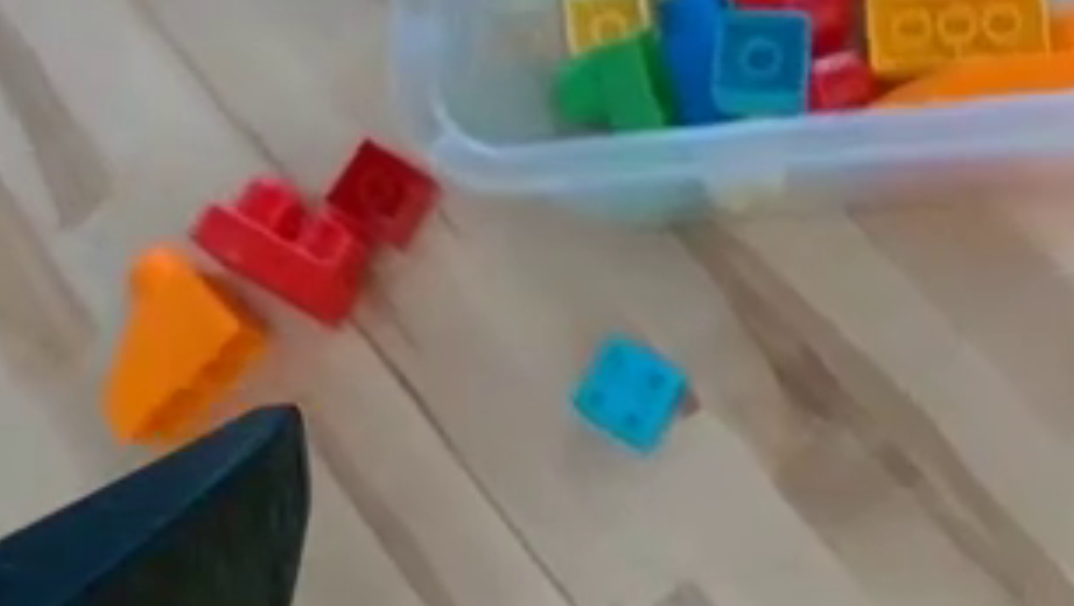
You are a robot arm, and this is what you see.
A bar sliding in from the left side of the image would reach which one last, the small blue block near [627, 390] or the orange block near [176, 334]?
the small blue block
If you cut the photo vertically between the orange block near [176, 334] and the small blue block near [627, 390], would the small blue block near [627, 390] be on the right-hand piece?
yes
